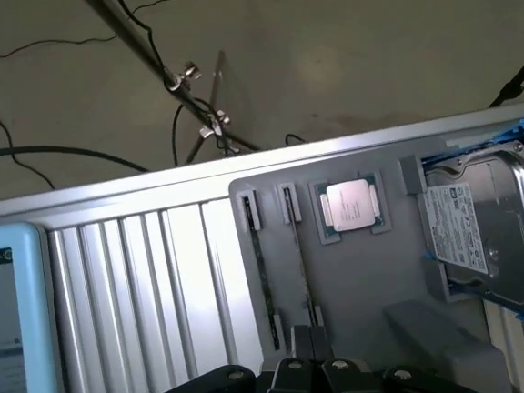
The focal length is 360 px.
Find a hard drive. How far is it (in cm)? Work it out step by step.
Position in the image: (481, 216)
Opposite edges: (467, 153), (500, 302)
Span in the image = √((500 - 467)² + (302 - 153)²) = 153 px
Physical span ≈ 9.9 cm
Depth = focal length × physical span / span in the image = 360 × 9.9 / 153 = 23.3 cm
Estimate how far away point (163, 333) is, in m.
0.330
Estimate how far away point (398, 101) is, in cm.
119.8
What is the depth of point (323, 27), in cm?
120.2
